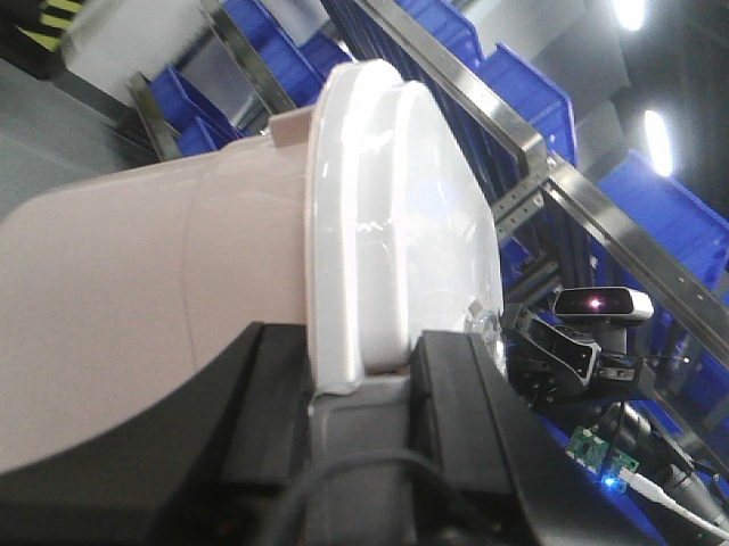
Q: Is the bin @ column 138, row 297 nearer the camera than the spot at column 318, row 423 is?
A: No
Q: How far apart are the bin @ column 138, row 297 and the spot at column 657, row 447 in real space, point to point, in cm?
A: 54.4 cm
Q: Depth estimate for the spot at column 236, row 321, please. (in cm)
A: The camera is 14.2 cm from the spot at column 236, row 321.
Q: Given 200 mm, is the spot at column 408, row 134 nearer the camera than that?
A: Yes
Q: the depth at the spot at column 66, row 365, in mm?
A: The spot at column 66, row 365 sits about 166 mm away.
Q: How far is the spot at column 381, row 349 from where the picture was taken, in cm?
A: Somewhere near 10.7 cm.
